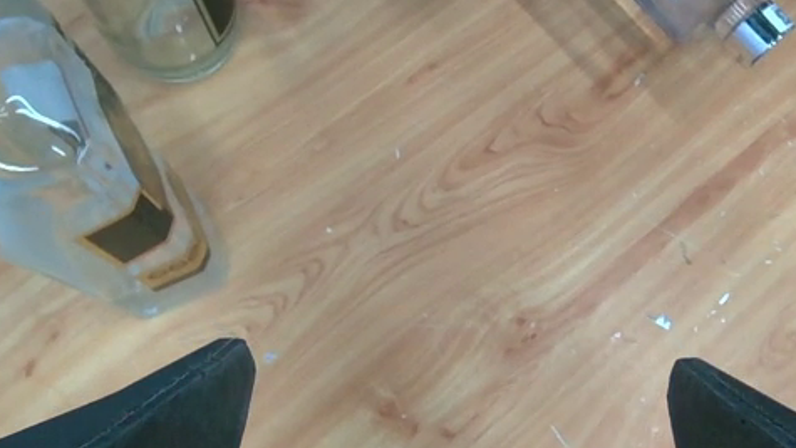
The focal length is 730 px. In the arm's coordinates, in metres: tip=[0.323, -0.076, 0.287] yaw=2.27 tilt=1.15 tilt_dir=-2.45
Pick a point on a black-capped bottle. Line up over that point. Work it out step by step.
Black-capped bottle: at (24, 148)
Where the gripper would land: (452, 439)
Gap right in the picture ≈ -0.142 m
Gap up in the picture ≈ 0.078 m
Picture right, in the arm's axes = (cos(yaw), sin(yaw)) = (cos(2.27), sin(2.27)) = (-0.644, 0.765)
Picture up, in the arm's axes = (-sin(yaw), cos(yaw)) = (-0.765, -0.644)
Move = gap right × picture right + gap up × picture up = -0.142 × (-0.644, 0.765) + 0.078 × (-0.765, -0.644) = (0.032, -0.159) m
New position = tip + move = (0.323, -0.076) + (0.032, -0.159) = (0.355, -0.235) m
Length of the move = √(0.032² + (-0.159)²) = 0.162 m
Already lined up (within 0.02 m)? 0.162 ≥ 0.02, so no
